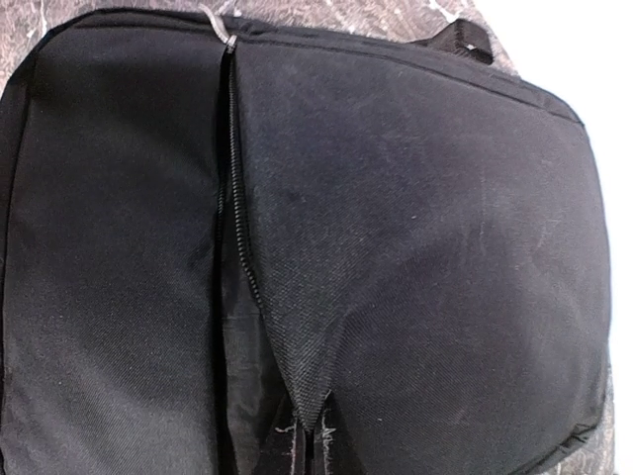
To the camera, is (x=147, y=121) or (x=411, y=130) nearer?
(x=147, y=121)

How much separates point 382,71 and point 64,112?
0.547ft

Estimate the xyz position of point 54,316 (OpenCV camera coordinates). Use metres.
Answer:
(-0.104, 0.032, 0.110)

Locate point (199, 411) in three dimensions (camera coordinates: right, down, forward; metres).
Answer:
(-0.043, 0.068, 0.117)

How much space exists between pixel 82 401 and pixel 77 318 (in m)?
0.035

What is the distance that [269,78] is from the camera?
0.145 metres

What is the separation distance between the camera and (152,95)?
13.8 cm

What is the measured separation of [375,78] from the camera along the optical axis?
0.164m

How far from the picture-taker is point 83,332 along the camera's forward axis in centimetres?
11.3

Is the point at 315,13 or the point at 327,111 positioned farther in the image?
the point at 315,13

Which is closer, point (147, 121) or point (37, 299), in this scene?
point (37, 299)

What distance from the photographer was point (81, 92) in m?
0.130

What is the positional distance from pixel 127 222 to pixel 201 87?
0.070m

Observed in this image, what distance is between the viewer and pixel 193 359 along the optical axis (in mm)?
122

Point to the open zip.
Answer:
[238,219]

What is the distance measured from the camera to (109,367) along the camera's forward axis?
0.114m

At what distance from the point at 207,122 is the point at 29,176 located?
0.297 ft

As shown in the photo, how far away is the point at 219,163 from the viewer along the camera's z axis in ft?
0.460
